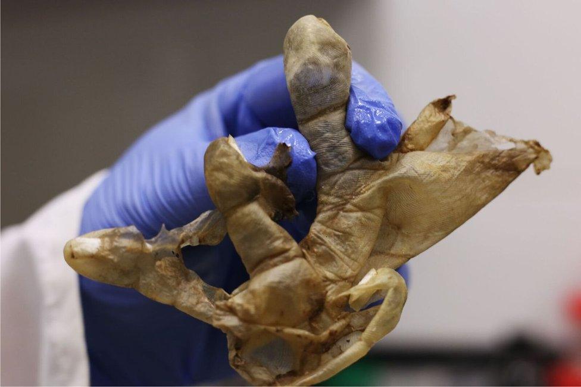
| the preserved skin specimen @ (339,241) camera range | 11.4 inches |
| width (the preserved skin specimen @ (339,241)) | 5.7 inches |
